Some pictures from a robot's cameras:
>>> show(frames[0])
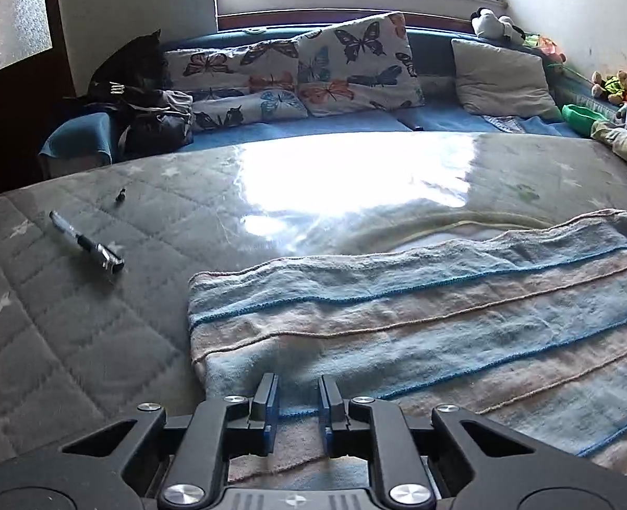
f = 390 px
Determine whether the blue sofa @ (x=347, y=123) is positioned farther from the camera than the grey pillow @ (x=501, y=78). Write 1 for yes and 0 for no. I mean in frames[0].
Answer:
0
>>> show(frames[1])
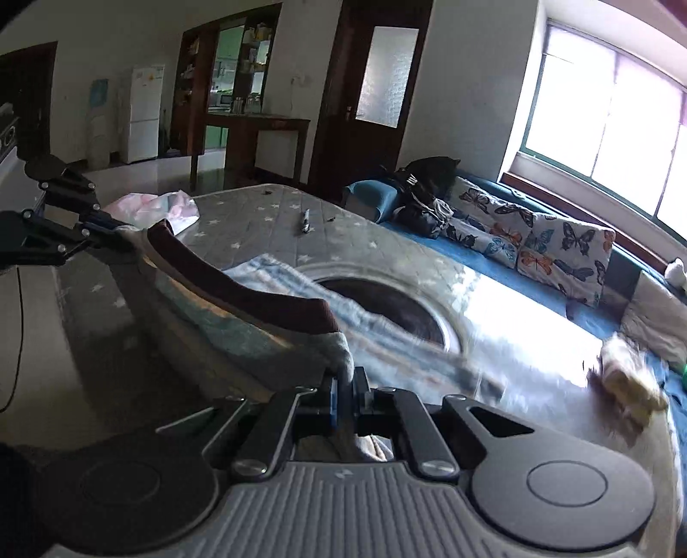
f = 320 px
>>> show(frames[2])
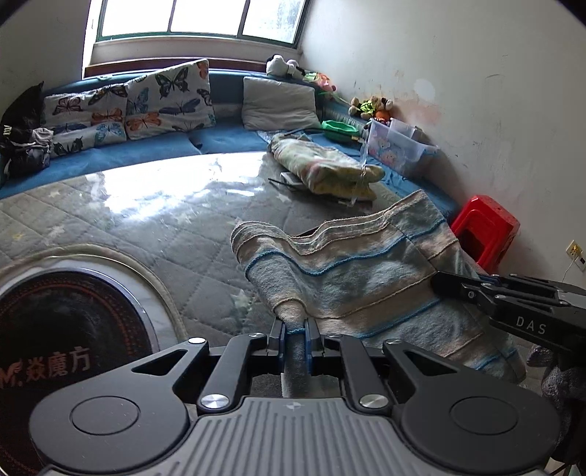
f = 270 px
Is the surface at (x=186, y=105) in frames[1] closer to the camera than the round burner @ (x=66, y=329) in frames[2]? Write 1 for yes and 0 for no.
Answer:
0
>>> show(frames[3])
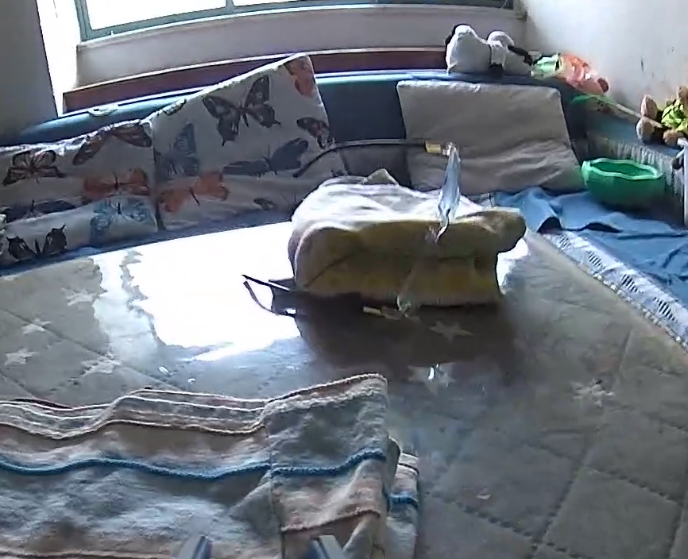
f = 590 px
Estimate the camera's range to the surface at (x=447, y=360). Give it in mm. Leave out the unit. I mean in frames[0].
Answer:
186
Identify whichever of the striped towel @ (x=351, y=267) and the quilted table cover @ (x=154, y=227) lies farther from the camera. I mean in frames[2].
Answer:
quilted table cover
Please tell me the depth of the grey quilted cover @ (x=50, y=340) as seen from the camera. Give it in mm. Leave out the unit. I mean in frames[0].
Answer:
196
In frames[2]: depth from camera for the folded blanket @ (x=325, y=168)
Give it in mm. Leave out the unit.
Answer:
408
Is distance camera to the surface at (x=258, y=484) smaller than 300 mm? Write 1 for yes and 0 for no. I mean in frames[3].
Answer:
1
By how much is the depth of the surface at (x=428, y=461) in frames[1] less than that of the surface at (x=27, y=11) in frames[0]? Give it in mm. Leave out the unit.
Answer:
1465
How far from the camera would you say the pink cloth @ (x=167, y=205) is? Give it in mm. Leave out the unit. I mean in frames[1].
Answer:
540
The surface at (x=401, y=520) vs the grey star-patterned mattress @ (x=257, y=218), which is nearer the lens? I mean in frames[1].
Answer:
surface at (x=401, y=520)
